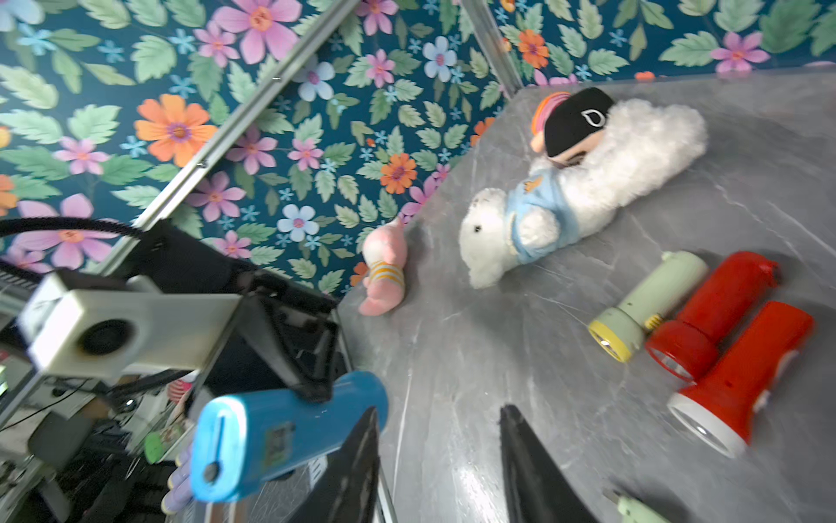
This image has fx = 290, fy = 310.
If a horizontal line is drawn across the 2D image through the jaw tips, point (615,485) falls below it.
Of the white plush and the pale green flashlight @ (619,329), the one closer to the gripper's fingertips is the pale green flashlight.
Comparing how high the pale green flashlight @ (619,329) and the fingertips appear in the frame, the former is higher.
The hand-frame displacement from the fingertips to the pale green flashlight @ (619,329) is 18.2 cm right, 10.2 cm down and 16.6 cm forward.
